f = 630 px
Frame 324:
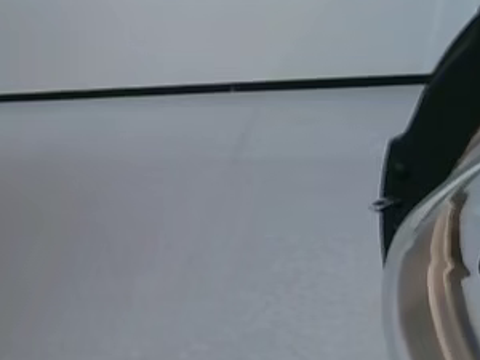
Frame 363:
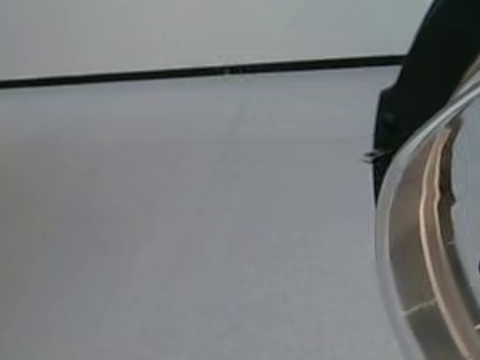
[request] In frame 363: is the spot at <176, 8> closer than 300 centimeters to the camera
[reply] yep
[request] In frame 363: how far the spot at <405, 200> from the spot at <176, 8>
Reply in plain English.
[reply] 151.7 centimeters
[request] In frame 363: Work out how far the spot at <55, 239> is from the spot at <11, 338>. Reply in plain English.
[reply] Somewhere around 27.9 centimeters.
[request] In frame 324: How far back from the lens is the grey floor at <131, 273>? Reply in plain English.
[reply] 114.6 centimeters.
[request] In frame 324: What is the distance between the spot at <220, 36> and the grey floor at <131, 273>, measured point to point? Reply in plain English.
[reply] Around 87.8 centimeters.
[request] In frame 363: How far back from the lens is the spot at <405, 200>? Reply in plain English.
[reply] That's 39.0 centimeters.
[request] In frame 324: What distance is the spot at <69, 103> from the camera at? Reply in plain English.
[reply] The camera is 197.8 centimeters from the spot at <69, 103>.
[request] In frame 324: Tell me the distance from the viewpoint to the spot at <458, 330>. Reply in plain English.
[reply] Looks like 39.6 centimeters.
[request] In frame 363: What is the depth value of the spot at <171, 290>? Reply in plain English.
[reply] 104.8 centimeters from the camera.
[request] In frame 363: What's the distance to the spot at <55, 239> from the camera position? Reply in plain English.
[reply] It's about 121.5 centimeters away.
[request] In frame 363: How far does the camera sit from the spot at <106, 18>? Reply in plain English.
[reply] I'd say 184.3 centimeters.
